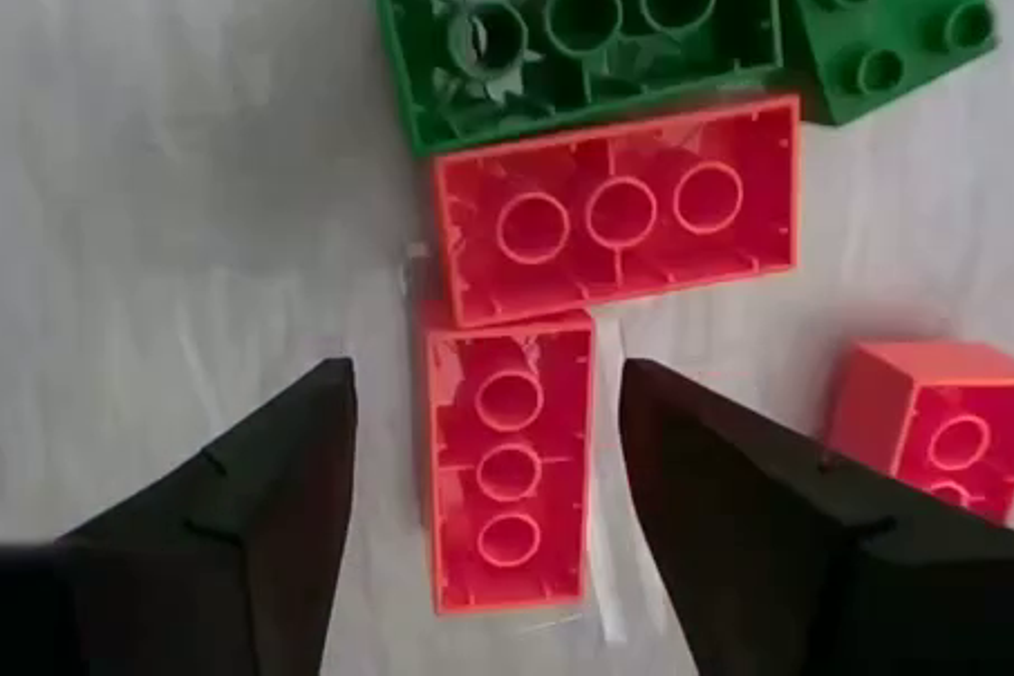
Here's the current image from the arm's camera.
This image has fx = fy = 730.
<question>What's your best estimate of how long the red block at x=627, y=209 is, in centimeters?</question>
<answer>6.3 cm</answer>
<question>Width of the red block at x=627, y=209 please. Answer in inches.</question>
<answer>1.2 in</answer>
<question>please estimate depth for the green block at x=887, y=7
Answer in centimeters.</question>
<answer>12.3 cm</answer>
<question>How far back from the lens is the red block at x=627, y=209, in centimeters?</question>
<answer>12.5 cm</answer>
